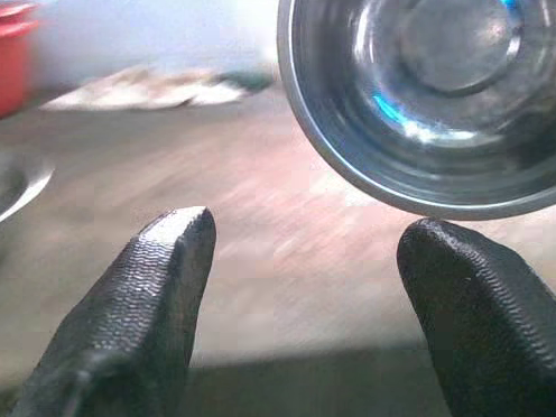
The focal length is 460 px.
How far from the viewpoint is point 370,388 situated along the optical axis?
190 millimetres

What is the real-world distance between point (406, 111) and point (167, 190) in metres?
0.15

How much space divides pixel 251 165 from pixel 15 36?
0.29 meters

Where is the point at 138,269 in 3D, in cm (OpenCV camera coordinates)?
(-2.1, 0.9, 6.9)

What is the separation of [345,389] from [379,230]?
0.07m

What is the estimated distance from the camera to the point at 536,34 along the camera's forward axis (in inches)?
7.40

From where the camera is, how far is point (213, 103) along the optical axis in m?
0.50

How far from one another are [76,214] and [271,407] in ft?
0.48

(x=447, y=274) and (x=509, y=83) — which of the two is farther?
(x=509, y=83)

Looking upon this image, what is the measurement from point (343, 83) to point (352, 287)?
92 millimetres

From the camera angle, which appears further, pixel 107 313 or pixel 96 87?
pixel 96 87

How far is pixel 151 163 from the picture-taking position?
324mm

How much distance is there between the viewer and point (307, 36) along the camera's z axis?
0.19 metres

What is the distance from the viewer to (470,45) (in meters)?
0.20

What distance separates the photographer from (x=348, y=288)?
181 mm

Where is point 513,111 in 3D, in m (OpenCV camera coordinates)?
(0.109, -0.045, 0.209)

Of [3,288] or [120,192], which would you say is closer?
[3,288]

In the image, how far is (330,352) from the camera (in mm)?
180

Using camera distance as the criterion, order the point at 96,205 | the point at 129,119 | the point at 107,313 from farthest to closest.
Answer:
1. the point at 129,119
2. the point at 96,205
3. the point at 107,313

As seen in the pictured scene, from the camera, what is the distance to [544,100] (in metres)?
0.20

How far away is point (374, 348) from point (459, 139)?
0.11 metres

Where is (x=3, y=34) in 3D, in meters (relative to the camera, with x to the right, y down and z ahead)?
(-0.253, -0.161, 0.411)

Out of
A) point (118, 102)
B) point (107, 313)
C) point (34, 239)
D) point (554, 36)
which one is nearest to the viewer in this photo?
point (107, 313)
